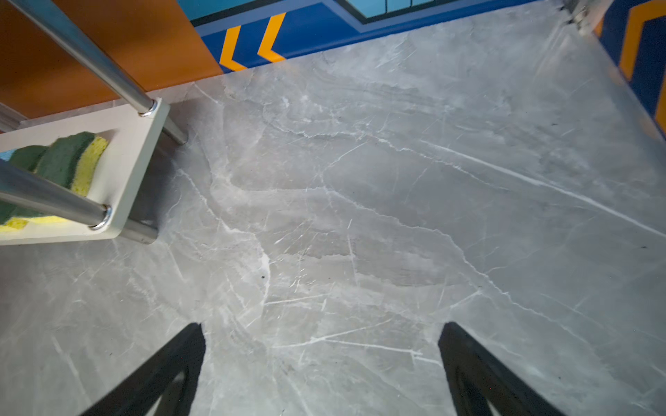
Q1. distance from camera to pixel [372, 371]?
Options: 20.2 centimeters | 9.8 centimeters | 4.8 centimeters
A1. 20.2 centimeters

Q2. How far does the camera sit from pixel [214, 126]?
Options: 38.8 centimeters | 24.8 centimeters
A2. 38.8 centimeters

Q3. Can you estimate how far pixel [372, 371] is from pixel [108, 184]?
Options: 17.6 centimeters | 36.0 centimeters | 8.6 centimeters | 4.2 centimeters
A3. 36.0 centimeters

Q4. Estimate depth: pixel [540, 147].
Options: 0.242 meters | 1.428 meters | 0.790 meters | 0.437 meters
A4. 0.242 meters

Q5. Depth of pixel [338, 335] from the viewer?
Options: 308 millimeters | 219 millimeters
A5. 219 millimeters

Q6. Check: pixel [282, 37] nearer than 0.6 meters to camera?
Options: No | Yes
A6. Yes

